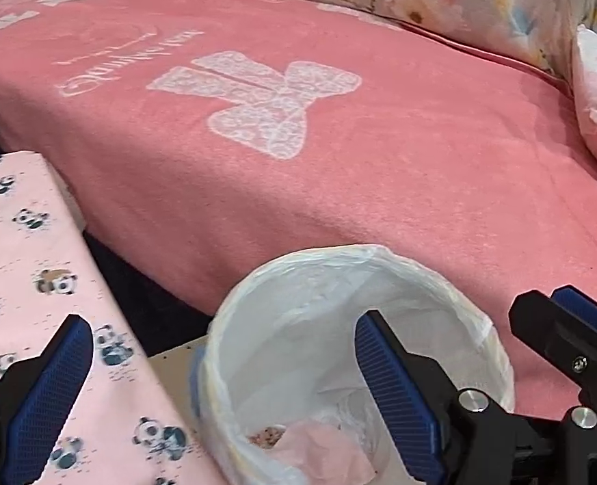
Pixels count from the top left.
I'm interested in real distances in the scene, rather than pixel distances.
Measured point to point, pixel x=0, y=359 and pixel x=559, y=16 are 105.7 cm apart.
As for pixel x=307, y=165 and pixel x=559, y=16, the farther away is pixel x=559, y=16.
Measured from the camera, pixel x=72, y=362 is 9.5 cm away.
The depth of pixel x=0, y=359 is 24.3 cm.
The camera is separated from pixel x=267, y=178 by 39.5 cm.
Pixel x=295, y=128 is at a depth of 45.5 cm.
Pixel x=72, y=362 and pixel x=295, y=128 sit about 39.7 cm from each other.
